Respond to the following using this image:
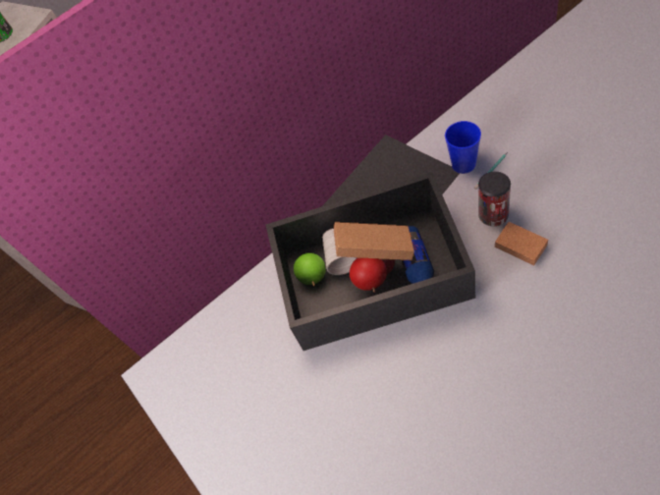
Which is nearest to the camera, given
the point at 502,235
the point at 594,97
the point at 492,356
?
the point at 492,356

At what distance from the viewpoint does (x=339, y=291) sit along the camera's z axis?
144.2 centimetres

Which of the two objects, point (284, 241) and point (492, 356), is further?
point (284, 241)

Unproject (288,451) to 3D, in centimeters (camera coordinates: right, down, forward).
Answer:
(-8.2, 40.1, 128.3)

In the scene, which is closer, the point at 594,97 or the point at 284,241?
the point at 284,241

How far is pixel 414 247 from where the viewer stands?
54.94 inches

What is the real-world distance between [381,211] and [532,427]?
0.55 metres

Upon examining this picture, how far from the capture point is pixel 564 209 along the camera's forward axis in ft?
4.74

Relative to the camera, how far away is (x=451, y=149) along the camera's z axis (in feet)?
4.83

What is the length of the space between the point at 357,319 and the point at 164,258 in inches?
29.11

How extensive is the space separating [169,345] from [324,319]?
394 mm

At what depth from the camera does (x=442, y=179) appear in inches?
60.92

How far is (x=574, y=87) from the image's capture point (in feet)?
5.29

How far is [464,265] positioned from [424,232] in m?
0.19

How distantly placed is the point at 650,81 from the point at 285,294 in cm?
102.2

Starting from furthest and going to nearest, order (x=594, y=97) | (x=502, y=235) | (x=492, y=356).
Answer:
(x=594, y=97) > (x=502, y=235) > (x=492, y=356)

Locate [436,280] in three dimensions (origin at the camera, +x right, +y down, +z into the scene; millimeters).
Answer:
(208, 64, 1279)

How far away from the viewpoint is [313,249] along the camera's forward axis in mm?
1510

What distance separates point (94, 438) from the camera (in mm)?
2339

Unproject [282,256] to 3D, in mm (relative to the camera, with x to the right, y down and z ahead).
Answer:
(-105, 21, 1433)

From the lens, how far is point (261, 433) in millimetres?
1312

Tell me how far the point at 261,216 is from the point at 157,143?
509 mm
